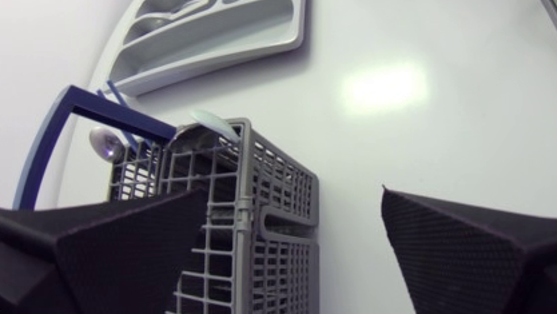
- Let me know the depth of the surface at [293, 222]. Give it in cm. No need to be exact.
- 22 cm
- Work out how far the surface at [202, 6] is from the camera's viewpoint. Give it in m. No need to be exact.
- 0.44 m
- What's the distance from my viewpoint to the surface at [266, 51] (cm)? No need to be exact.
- 32 cm
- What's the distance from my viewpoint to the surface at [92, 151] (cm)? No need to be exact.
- 52 cm
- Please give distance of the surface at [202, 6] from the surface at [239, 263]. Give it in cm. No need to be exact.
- 42 cm
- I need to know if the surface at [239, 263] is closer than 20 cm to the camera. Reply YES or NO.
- YES
